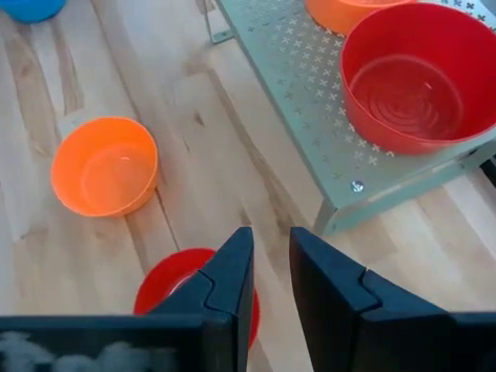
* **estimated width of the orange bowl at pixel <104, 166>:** 11 centimeters
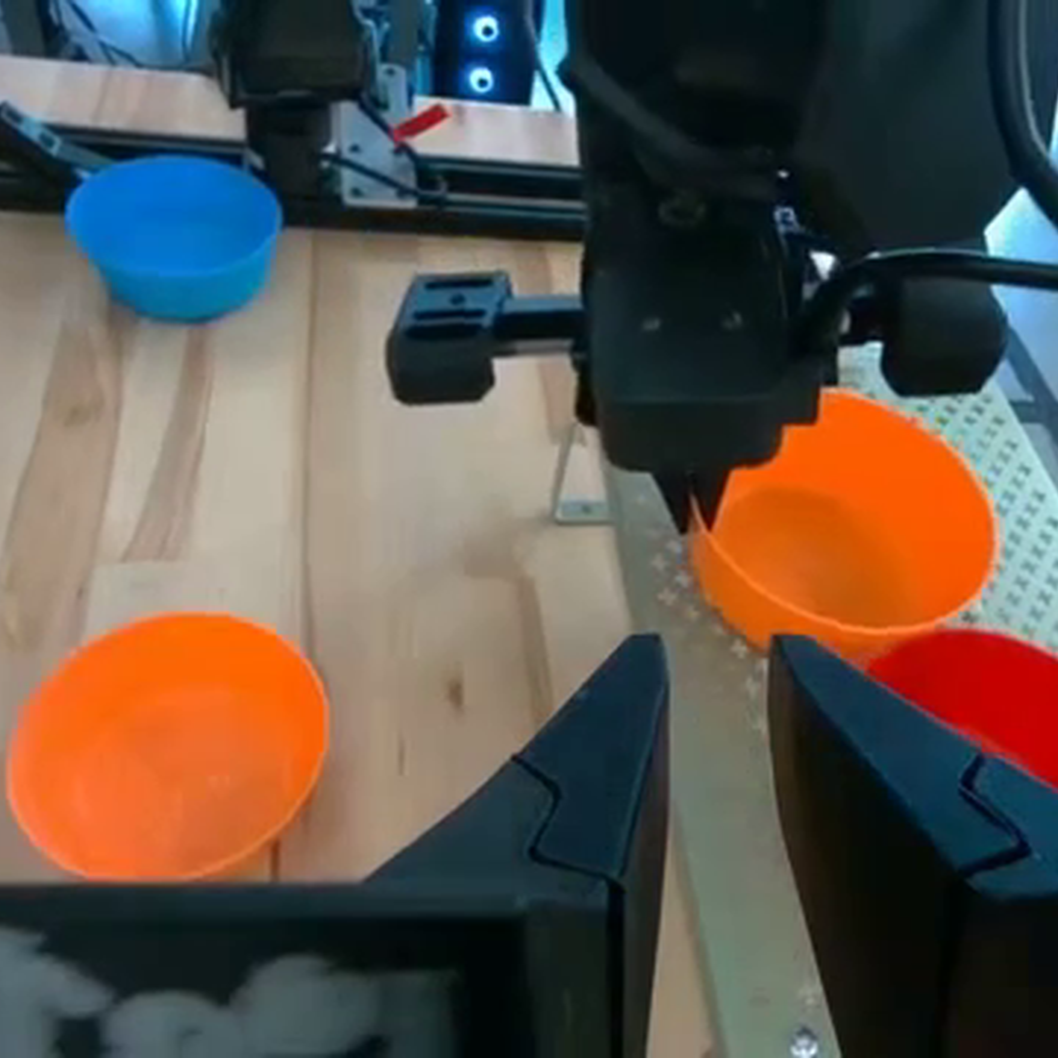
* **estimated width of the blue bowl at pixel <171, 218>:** 12 centimeters
